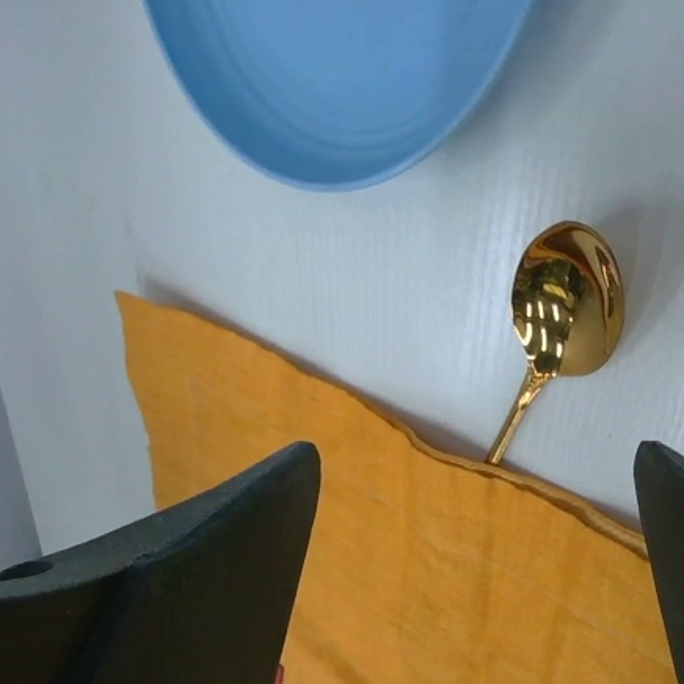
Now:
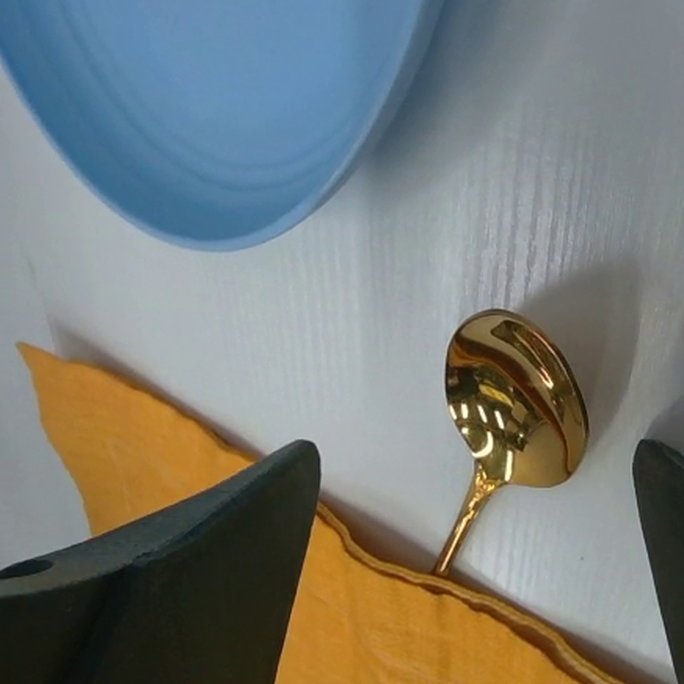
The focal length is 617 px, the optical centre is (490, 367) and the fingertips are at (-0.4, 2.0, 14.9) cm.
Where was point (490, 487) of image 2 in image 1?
[540, 380]
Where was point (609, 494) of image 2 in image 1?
[637, 377]
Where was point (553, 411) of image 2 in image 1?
[603, 297]
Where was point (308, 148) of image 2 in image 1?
[406, 120]
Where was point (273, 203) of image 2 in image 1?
[372, 160]
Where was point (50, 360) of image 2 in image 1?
[143, 305]
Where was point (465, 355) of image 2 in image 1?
[540, 256]
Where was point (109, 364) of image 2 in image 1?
[195, 306]
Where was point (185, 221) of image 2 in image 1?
[295, 168]
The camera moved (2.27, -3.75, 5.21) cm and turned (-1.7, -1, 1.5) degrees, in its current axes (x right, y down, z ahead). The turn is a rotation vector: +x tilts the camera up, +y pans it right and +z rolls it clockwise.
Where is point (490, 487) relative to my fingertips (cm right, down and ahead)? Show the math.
Same point in image 1: (540, 380)
Lens distortion: small
With the camera's turn undone = (540, 380) rotated by (1.7, 1, -1.5) degrees = (551, 360)
Disparity in y = 360 − 487 = -127 px
Pixels from centre = 360 − 367 = -7 px
Depth = (focal length × move down − pixels from centre × move ahead) / disparity = (617 × (-3.75) − (-7) × 5.21) / (-127) = (-2313.75 − (-36.47)) / (-127) = -2277.28 / (-127) = 17.9 cm
Right of the camera = (x − centre x) × depth / focal length = (490 − 490) × 17.9 / 617 = 0.0 cm
Down from the camera = (y − centre y) × depth / focal length = (487 − 367) × 17.9 / 617 = 3.5 cm
Offset = (right, down, depth) − fingertips = (0.0, 3.5, 17.9) − (-0.4, 2.0, 14.9) = (0.4, 1.5, 3.0) cm
Between the fingers? no
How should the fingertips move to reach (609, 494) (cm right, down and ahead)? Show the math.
Same point in image 1: (637, 377)
Lens distortion: small
With the camera's turn undone = (637, 377) rotated by (1.7, 1, -1.5) degrees = (648, 355)
Disparity in y = 355 − 494 = -139 px
Pixels from centre = 355 − 367 = -12 px
Depth = (focal length × move down − pixels from centre × move ahead) / disparity = (617 × (-3.75) − (-12) × 5.21) / (-139) = (-2313.75 − (-62.52)) / (-139) = -2251.23 / (-139) = 16.2 cm
Right of the camera = (x − centre x) × depth / focal length = (609 − 490) × 16.2 / 617 = 3.1 cm
Down from the camera = (y − centre y) × depth / focal length = (494 − 367) × 16.2 / 617 = 3.3 cm
Offset = (right, down, depth) − fingertips = (3.1, 3.3, 16.2) − (-0.4, 2.0, 14.9) = (3.5, 1.3, 1.3) cm
Between the fingers? no
